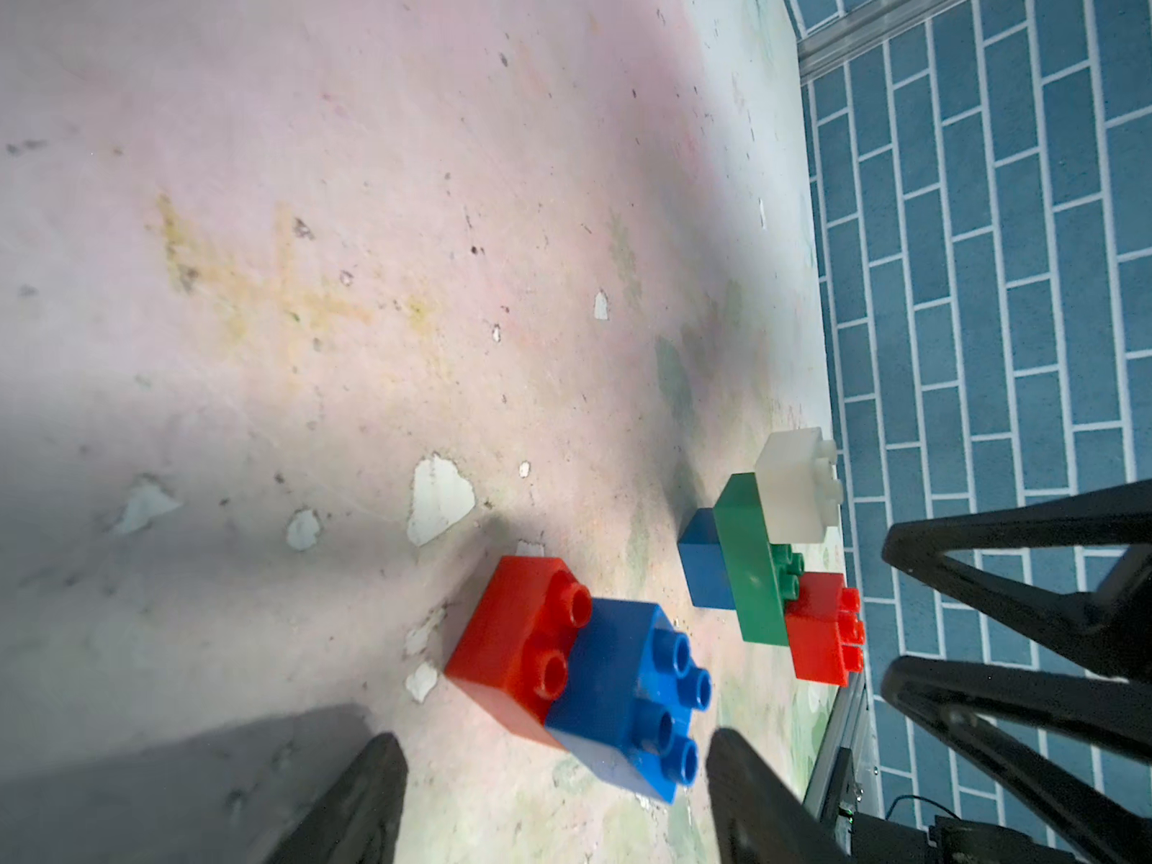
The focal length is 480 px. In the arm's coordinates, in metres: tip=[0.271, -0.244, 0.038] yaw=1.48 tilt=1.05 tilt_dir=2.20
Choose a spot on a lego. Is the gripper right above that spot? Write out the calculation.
Lego: at (639, 688)
Going straight down, the gripper lands at: (505, 722)
Gap right in the image ≈ 0.014 m
Gap up in the image ≈ 0.007 m
Image right, in the arm's axes = (cos(yaw), sin(yaw)) = (cos(1.48), sin(1.48)) = (0.091, 0.996)
Image up, in the arm's axes = (-sin(yaw), cos(yaw)) = (-0.996, 0.091)
Move = gap right × image right + gap up × image up = 0.014 × (0.091, 0.996) + 0.007 × (-0.996, 0.091) = (-0.006, 0.015) m
Target = tip + move = (0.271, -0.244) + (-0.006, 0.015) = (0.265, -0.229) m
Distance to move = √((-0.006)² + 0.015²) = 0.016 m
Lined up (within 0.02 m)? 0.016 < 0.02, so yes
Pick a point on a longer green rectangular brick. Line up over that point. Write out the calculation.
Longer green rectangular brick: at (764, 568)
Going straight down, the gripper lands at: (505, 722)
Gap right in the image ≈ 0.127 m
Gap up in the image ≈ 0.025 m
Image right, in the arm's axes = (cos(yaw), sin(yaw)) = (cos(1.48), sin(1.48)) = (0.091, 0.996)
Image up, in the arm's axes = (-sin(yaw), cos(yaw)) = (-0.996, 0.091)
Move = gap right × image right + gap up × image up = 0.127 × (0.091, 0.996) + 0.025 × (-0.996, 0.091) = (-0.013, 0.129) m
Target = tip + move = (0.271, -0.244) + (-0.013, 0.129) = (0.258, -0.115) m
Distance to move = √((-0.013)² + 0.129²) = 0.130 m
Lined up before the move (within 0.02 m)? 0.130 ≥ 0.02, so no
